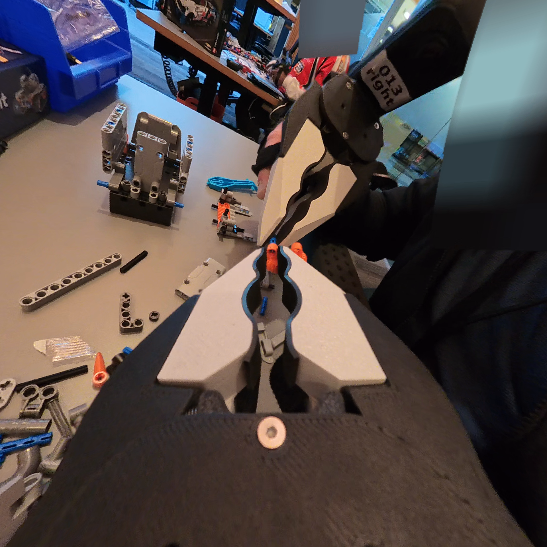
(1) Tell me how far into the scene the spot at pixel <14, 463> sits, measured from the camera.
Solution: It's about 113 mm away.
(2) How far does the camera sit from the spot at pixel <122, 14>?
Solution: It's about 360 mm away.
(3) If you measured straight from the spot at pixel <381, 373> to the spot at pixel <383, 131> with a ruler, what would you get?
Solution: Somewhere around 4576 mm.
